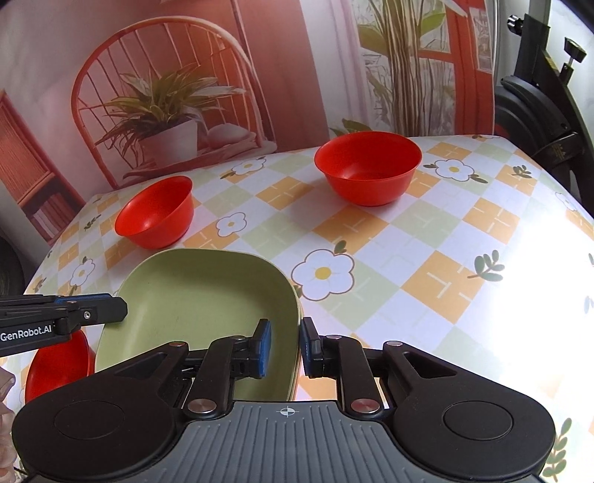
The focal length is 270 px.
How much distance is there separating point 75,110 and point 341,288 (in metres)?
0.640

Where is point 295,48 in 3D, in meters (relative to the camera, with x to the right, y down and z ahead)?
(0.022, -0.383, 0.399)

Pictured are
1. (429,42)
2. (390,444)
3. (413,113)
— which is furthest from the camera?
(413,113)

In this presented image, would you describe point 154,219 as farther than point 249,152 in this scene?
No

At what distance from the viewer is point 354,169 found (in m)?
0.329

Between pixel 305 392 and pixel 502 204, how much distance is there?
293 mm

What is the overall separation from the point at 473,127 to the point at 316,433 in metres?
0.673

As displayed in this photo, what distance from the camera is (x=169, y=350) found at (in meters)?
0.086

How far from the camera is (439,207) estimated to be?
26.6 cm

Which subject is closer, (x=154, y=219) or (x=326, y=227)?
(x=326, y=227)

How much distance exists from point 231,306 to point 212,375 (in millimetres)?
120

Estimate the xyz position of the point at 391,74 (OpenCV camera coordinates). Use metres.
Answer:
(0.210, -0.358, 0.422)

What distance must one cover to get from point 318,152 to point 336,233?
0.327 ft

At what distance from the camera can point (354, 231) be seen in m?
0.273

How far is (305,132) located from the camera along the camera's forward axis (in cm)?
53.6

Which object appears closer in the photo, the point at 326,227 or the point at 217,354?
the point at 217,354

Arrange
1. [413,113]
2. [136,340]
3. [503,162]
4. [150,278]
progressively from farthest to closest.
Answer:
[413,113] → [503,162] → [150,278] → [136,340]

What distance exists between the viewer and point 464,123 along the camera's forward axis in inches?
18.14

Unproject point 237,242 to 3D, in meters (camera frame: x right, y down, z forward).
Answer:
(-0.051, -0.018, 0.306)

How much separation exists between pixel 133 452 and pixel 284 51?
554 mm

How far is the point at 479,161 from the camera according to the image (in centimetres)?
30.6

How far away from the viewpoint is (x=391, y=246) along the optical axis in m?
0.248

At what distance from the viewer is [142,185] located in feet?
1.673
